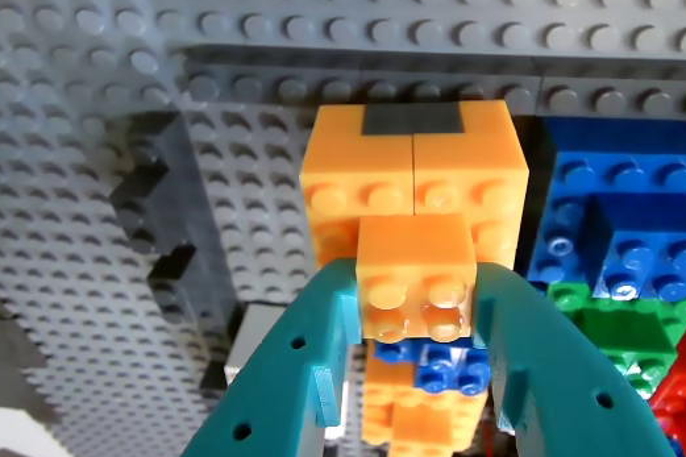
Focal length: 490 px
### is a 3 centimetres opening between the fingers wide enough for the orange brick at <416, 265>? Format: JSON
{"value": true}

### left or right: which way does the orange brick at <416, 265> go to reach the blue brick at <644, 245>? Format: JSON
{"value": "right"}

